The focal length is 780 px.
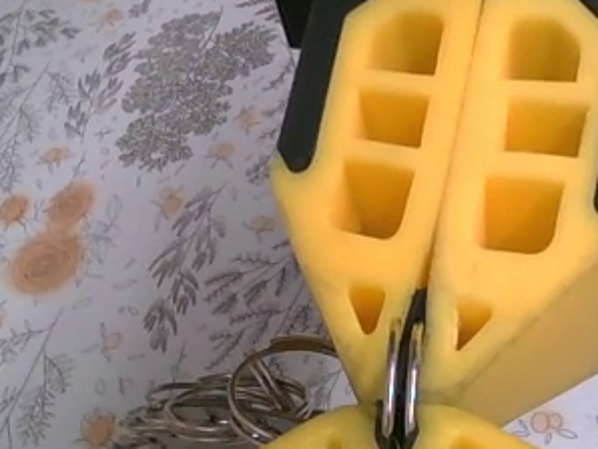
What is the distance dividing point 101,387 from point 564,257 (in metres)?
0.348

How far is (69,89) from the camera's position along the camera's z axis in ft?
1.862

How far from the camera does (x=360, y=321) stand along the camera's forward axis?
0.343 ft

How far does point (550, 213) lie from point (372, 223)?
1.06 inches

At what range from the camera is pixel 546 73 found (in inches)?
4.37

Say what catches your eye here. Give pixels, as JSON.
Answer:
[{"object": "keyring", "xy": [408, 373]}]

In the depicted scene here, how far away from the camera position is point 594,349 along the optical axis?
0.357ft

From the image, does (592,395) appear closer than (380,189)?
No

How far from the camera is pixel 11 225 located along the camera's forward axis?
19.55 inches

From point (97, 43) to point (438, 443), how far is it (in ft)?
1.846

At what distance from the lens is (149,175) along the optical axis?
49.3 centimetres

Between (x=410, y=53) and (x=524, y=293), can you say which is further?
(x=410, y=53)

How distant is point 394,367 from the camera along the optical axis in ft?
0.311

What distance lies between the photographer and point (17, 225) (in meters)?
0.495

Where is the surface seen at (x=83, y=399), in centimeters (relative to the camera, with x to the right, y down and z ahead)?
(-10.5, 8.6, 40.7)

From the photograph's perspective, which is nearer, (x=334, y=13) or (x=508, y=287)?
(x=508, y=287)

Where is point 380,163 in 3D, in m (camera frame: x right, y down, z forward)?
(0.011, -0.008, 0.107)

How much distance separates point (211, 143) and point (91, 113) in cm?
10.2
